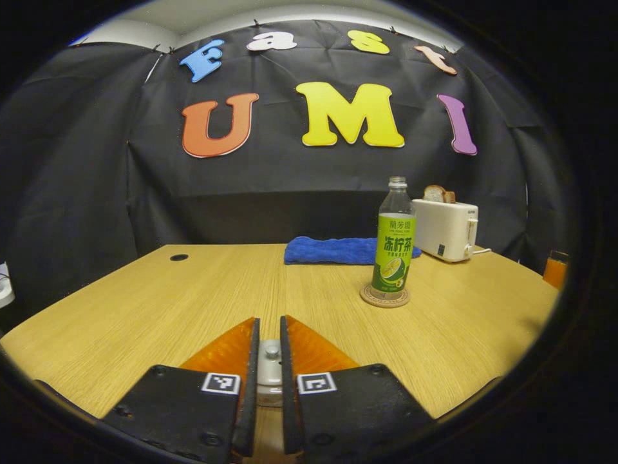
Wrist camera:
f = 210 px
**Let me check the distance from the spot at pixel column 218, row 307 to the small pale lid at column 269, row 370.**
Best guess: 227 mm.

**Let me check the distance from the round coaster at column 385, row 297 to the spot at pixel column 401, row 182.**
Approximately 197 mm.

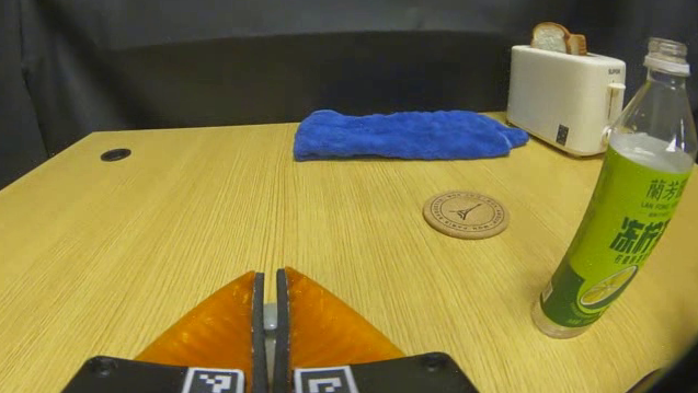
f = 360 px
**Let me check the distance from the spot at pixel column 84, row 298 to the pale wood-grain table at column 93, row 243.**
Best guess: 86 mm.

**Let me check the distance from the cream toaster at column 565, row 97 to the round brown cork-like coaster at column 466, row 215.**
Approximately 276 mm.

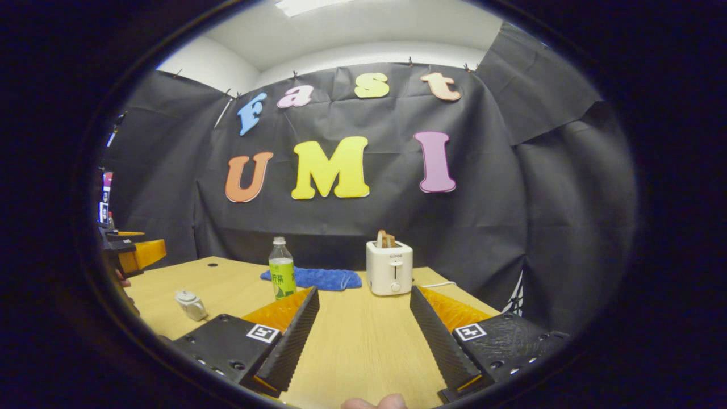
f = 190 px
**Let me check the distance from the towel at column 318, row 278 to the spot at pixel column 446, row 204.**
Best guess: 575 mm.

**Let me check the distance from the spot at pixel column 314, row 249 to the spot at pixel column 386, row 214.**
Approximately 341 mm.

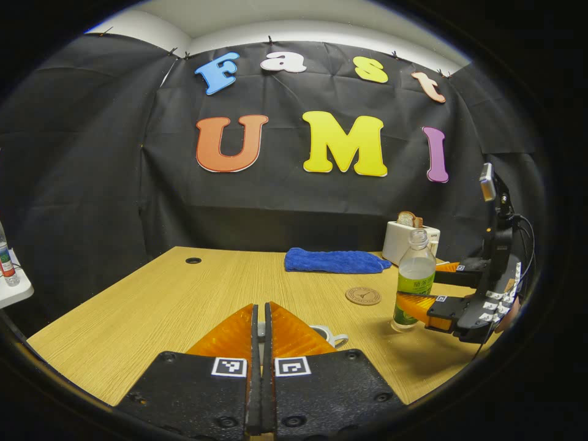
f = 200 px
**Let me check the distance from the white toaster at column 396, row 242 to the spot at pixel column 250, row 242.**
Best guess: 543 mm.

**Let me check the distance from the spot at pixel column 211, row 133 to the spot at pixel column 368, row 144.**
Approximately 644 mm.

